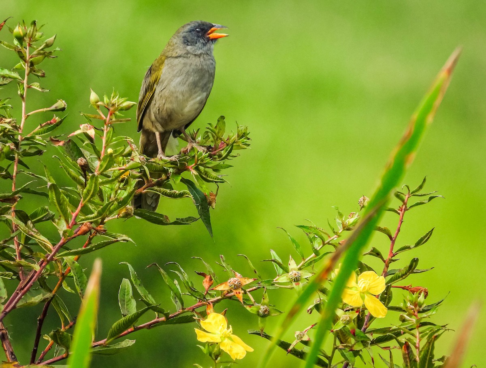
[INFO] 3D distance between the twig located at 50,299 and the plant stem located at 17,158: 13.3 cm
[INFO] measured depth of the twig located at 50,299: 58.9 cm
